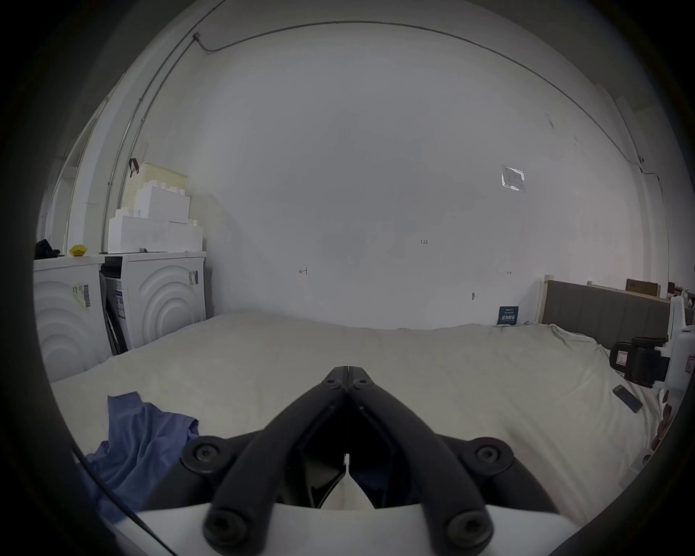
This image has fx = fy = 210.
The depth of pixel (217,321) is 834 millimeters.
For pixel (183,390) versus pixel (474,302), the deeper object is pixel (474,302).
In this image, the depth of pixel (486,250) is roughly 1024 millimeters.
